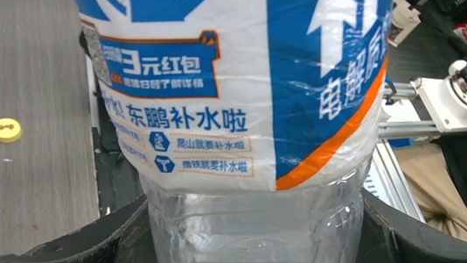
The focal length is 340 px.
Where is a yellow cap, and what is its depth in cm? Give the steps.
Location: (6, 129)
Opposite edges: (6, 118), (6, 142)
Size in the image = 142 - 118 = 24 px
True size ≈ 3.1 cm
Distance from the camera = focal length * true size / size in the image = 340 * 3.1 / 24 = 43.9 cm
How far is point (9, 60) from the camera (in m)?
0.482
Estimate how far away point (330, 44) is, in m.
0.059
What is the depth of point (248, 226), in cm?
8.4
